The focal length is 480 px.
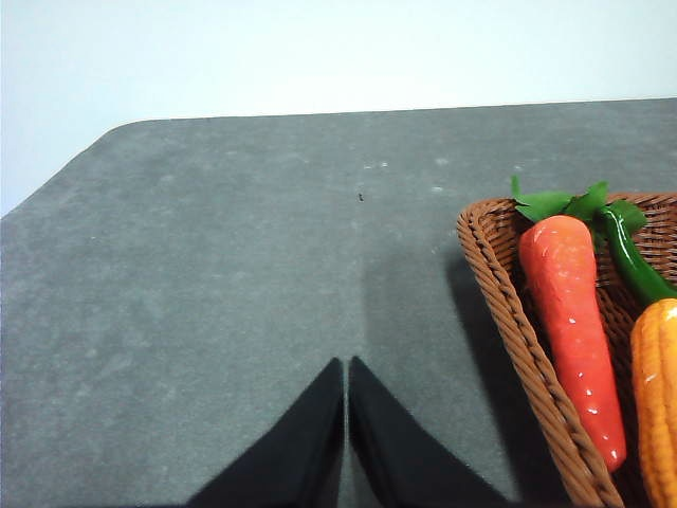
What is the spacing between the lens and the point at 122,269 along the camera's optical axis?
387 millimetres

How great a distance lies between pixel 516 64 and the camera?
69.4 centimetres

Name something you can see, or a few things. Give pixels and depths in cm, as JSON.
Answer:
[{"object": "carrot", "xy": [571, 318], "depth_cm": 24.8}]

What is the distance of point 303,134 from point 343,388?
58.2 centimetres

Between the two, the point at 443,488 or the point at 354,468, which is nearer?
the point at 443,488

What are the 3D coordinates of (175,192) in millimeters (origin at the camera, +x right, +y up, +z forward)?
(-186, 64, 506)

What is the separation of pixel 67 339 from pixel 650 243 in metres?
0.39

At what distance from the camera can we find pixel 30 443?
252mm

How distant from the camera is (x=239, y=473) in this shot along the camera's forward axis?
7.5 cm

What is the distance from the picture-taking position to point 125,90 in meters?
0.70

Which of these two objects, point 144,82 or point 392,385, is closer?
point 392,385

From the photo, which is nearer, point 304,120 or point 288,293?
point 288,293

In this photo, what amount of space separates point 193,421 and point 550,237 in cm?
22.4

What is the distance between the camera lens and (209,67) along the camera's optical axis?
26.98 inches

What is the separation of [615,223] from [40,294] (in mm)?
405

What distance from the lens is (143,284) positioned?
0.37m

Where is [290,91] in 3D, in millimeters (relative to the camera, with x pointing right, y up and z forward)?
(-90, 237, 706)

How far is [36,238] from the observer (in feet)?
1.42
